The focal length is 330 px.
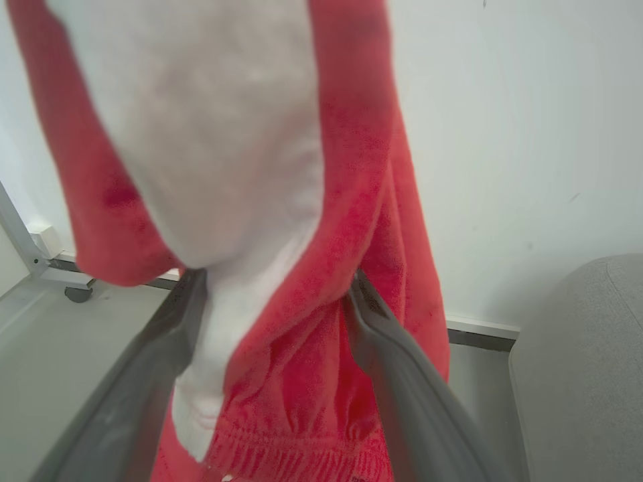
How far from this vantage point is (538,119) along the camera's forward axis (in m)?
0.499

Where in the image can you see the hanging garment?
(324, 221)

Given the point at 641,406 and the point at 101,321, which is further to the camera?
the point at 101,321

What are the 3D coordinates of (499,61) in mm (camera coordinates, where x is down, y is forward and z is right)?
(-238, 478, 237)

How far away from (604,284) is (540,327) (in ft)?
0.341

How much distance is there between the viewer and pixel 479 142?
531mm

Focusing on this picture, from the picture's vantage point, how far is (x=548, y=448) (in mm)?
387

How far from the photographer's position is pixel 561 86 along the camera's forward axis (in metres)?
0.476

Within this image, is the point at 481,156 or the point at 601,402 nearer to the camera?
the point at 601,402

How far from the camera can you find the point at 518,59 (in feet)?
1.546

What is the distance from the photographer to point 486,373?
66.7cm

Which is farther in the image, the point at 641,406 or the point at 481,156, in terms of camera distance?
the point at 481,156

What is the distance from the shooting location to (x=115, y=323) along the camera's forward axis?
0.764 metres

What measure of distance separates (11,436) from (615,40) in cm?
114.7

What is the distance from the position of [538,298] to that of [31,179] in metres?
1.180

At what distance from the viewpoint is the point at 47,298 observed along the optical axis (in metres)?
0.837

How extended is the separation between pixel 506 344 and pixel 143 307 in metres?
0.851

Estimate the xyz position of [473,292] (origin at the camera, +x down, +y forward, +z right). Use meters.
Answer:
(0.100, 0.660, 0.291)
